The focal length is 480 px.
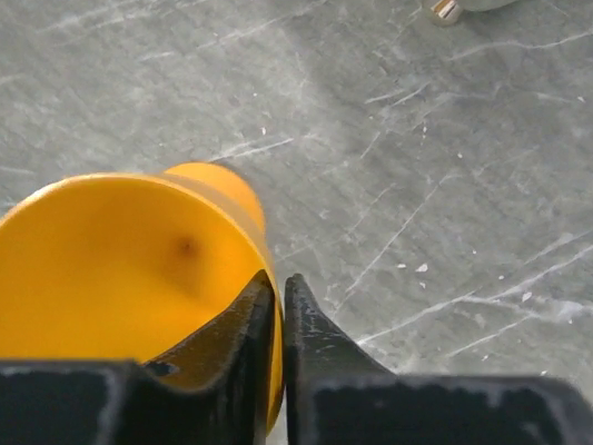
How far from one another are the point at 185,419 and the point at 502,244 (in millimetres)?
281

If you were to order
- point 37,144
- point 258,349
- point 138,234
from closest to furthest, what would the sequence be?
point 258,349 → point 138,234 → point 37,144

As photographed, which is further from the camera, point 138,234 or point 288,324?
point 138,234

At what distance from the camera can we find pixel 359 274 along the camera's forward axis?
0.288m

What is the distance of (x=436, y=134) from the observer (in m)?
0.289

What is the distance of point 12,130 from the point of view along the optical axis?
281 millimetres

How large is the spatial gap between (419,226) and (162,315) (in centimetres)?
16.5

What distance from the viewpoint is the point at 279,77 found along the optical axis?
0.286m

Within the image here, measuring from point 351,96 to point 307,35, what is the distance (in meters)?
0.045

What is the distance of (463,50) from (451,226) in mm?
107

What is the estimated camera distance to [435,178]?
290 mm

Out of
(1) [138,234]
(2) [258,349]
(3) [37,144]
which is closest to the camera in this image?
(2) [258,349]

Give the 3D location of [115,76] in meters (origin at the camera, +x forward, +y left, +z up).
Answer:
(0.283, 0.107, 0.086)

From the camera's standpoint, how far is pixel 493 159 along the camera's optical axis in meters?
0.291

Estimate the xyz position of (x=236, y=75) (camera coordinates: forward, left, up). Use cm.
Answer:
(28.5, 3.6, 8.7)

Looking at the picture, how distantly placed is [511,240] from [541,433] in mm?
285

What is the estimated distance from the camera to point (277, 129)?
28.6 cm

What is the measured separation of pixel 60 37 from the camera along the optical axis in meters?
0.282

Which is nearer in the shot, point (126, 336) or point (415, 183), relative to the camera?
point (126, 336)

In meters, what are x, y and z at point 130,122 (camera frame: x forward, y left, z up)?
(0.283, 0.098, 0.059)

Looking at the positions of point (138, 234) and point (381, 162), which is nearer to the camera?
point (138, 234)

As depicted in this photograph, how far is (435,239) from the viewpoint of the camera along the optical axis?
29.0cm
